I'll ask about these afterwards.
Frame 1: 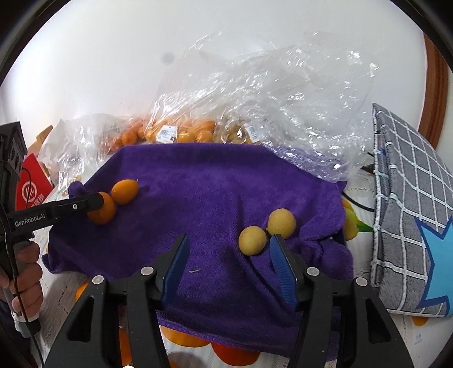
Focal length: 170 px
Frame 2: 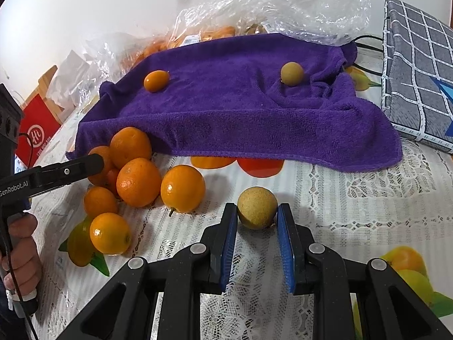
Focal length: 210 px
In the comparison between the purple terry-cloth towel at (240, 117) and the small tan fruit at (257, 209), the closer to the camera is the small tan fruit.
